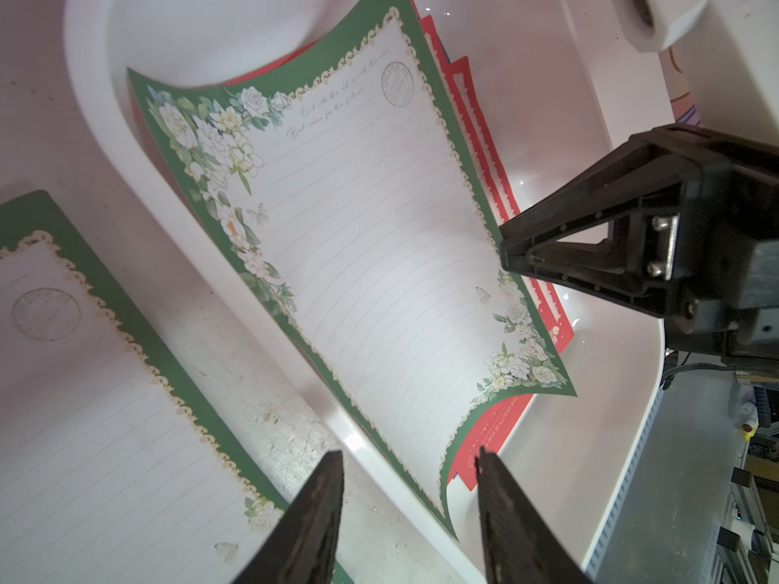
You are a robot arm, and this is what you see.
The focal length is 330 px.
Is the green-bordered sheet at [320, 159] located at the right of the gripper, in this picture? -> no
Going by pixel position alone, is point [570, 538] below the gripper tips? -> Yes.
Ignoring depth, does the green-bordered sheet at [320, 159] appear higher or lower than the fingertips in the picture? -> The green-bordered sheet at [320, 159] is higher in the picture.
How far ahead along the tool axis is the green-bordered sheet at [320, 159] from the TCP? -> Depth-wise, along the approach, the green-bordered sheet at [320, 159] lies in front of the fingers by 13.4 centimeters.
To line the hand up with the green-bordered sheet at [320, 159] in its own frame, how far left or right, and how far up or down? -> Aligning the claw with the green-bordered sheet at [320, 159] in the tool frame takes 5.0 centimeters to the left and 6.5 centimeters up.
